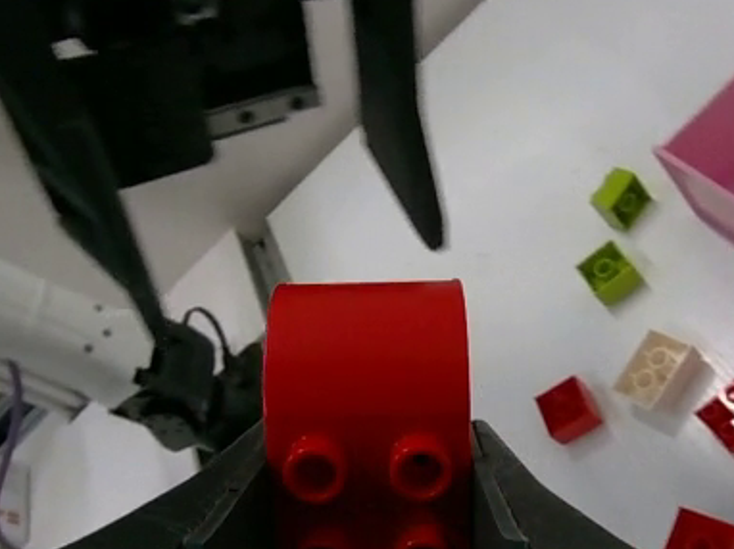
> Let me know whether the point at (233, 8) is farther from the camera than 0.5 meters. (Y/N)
N
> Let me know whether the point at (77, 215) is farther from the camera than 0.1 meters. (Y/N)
Y
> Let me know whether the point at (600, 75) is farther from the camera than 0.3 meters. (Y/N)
Y
